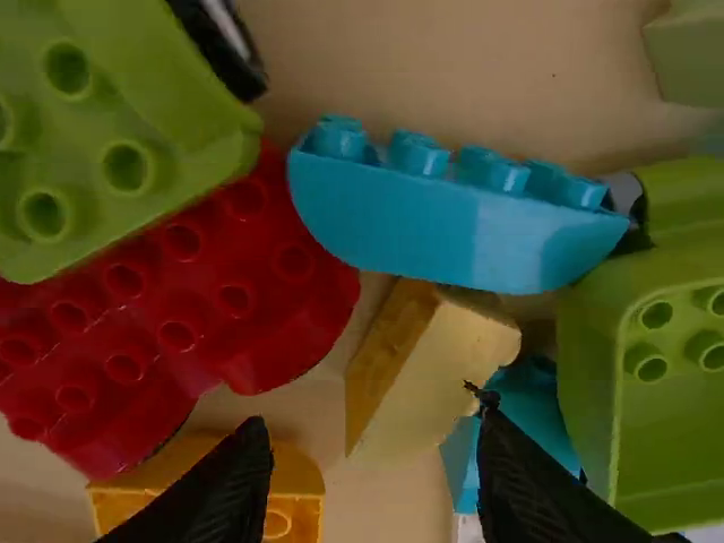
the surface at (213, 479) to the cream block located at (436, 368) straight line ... 5cm
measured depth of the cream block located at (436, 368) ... 10cm
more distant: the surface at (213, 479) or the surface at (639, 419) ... the surface at (639, 419)
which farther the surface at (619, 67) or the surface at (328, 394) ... the surface at (328, 394)
